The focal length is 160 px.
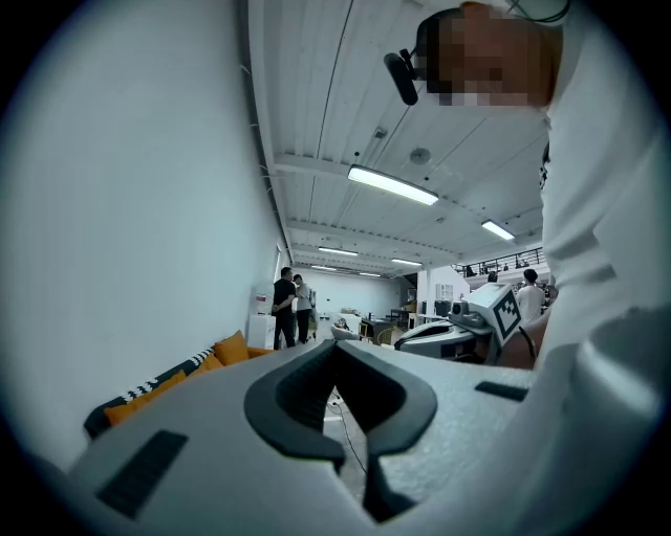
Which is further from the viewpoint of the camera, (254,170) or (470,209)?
(470,209)

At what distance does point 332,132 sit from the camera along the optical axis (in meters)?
1.51

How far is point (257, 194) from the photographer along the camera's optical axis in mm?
2024

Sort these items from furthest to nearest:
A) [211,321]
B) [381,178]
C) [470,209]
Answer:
[470,209] → [381,178] → [211,321]

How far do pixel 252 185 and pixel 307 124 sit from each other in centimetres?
101.5

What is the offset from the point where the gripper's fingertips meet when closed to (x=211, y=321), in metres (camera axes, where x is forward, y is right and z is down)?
(1.028, -1.104, 0.425)

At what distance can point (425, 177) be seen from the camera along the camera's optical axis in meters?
2.03

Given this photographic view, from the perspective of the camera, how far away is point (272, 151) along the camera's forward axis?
5.216 feet

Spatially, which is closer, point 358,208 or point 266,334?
point 266,334

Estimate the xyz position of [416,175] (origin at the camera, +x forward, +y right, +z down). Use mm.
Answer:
(2019, 1215, -1393)

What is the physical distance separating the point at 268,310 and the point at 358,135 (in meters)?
2.69

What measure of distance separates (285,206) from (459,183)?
11.309 ft

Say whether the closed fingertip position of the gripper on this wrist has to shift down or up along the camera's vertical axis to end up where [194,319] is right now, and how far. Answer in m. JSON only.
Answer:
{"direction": "down", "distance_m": 0.331}

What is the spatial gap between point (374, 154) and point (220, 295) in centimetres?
244.8

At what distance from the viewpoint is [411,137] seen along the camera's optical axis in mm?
1443

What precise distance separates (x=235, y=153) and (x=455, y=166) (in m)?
2.71

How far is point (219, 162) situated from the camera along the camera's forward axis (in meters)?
0.94

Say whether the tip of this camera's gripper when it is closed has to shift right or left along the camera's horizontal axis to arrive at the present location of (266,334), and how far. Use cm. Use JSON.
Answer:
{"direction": "left", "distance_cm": 101.1}

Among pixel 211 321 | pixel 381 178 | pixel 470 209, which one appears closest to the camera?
pixel 211 321

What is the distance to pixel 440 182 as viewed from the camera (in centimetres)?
205.4

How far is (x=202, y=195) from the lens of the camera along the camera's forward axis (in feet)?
2.81

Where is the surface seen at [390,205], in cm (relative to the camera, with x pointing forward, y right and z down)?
(301.3, 112.1, -127.6)

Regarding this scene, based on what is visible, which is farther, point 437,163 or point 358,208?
point 358,208

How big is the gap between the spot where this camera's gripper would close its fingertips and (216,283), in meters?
1.57

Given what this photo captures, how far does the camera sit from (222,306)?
1.37 metres

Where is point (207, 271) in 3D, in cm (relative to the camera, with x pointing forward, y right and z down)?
(106.8, -103.9, 3.2)

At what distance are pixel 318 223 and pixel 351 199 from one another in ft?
4.74
